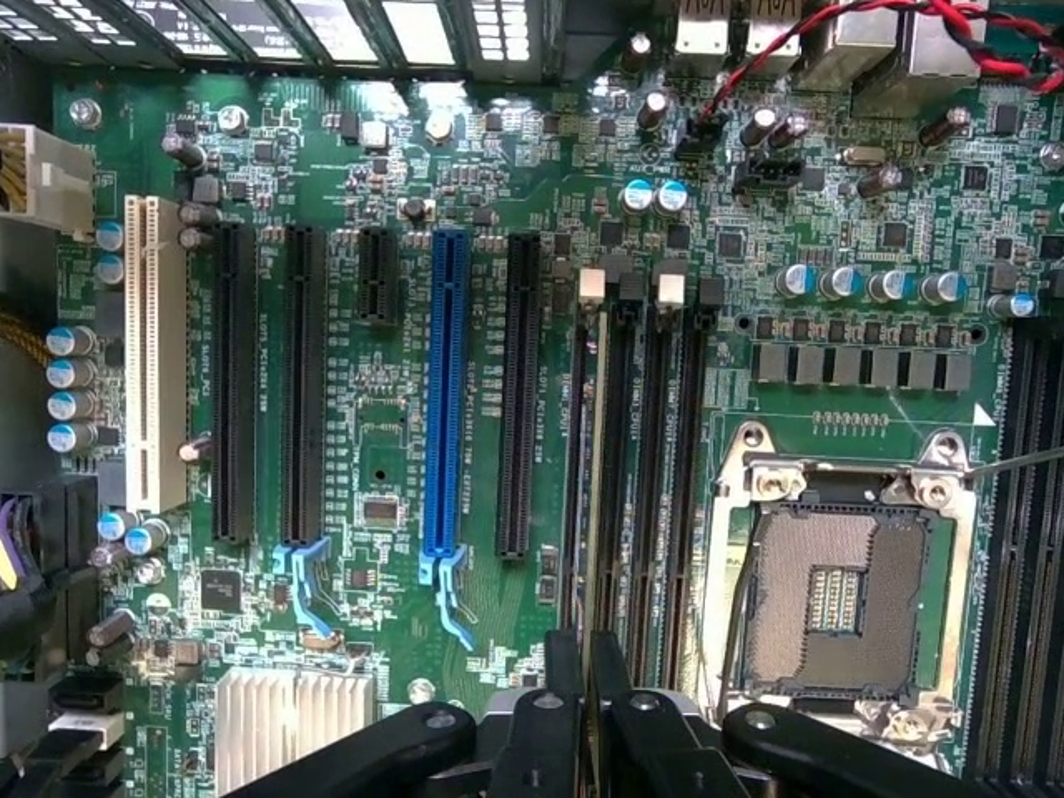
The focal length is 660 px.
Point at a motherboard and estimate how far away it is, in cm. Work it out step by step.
Location: (459, 369)
Edges: (52, 435), (999, 429)
Span in the image = sqrt((999 - 52)^2 + (435 - 429)^2) = 947 px
Actual span ≈ 27.1 cm
Depth = focal length * actual span / span in the image = 660 * 27.1 / 947 = 18.9 cm
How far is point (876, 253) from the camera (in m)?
0.183
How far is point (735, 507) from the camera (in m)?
0.190
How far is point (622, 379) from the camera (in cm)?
18.7
